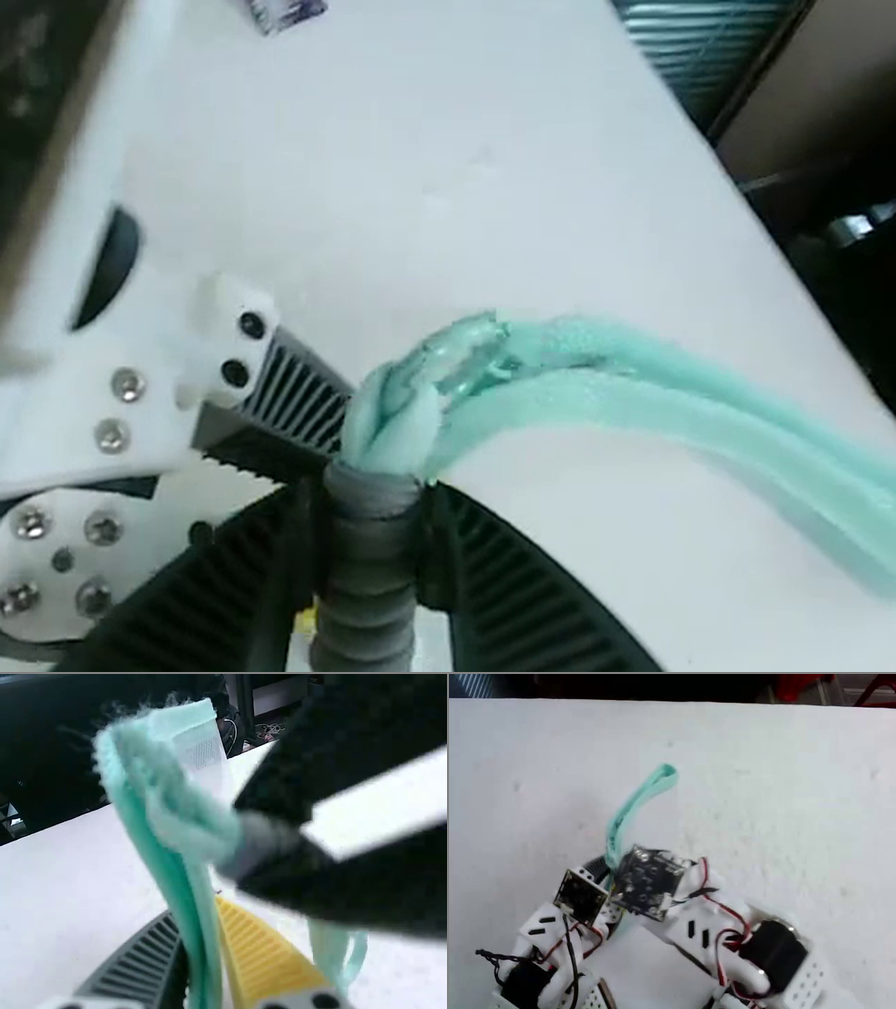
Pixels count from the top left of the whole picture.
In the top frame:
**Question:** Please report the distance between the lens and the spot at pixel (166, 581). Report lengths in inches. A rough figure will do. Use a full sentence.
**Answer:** The spot at pixel (166, 581) lies at roughly 4 in from the camera.

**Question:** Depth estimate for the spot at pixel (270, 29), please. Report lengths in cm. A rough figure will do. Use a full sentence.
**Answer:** In camera coordinates, the spot at pixel (270, 29) has a depth of 47 cm.

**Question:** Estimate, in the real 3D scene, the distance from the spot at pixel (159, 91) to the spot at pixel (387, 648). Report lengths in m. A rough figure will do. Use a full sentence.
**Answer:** The spot at pixel (159, 91) and the spot at pixel (387, 648) are 0.37 m apart.

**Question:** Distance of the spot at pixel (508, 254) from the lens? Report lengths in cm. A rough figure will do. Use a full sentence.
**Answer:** The spot at pixel (508, 254) appears at a camera distance of 46 cm.

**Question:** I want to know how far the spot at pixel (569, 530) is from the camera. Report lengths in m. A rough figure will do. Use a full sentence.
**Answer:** Measured from the camera, the spot at pixel (569, 530) is 0.39 m away.

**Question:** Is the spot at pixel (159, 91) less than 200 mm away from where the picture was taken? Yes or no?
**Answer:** no

